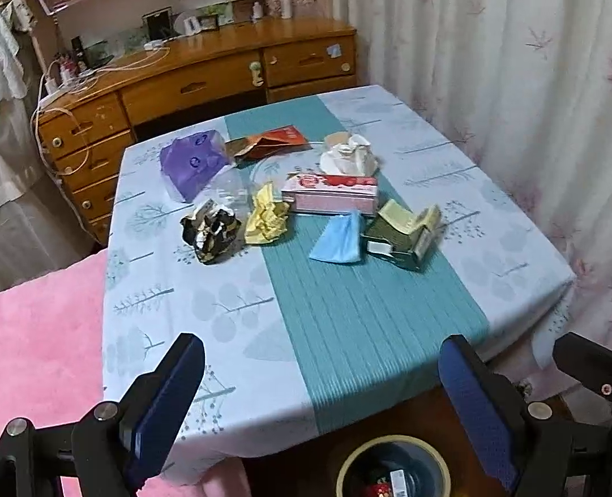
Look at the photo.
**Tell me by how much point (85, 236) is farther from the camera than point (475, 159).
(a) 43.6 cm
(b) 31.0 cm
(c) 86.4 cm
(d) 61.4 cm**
d

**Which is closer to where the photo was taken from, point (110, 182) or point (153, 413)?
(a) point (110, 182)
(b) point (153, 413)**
b

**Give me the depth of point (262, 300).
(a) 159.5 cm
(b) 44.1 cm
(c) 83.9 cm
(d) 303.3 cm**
b

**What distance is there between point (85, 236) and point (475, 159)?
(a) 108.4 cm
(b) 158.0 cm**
b

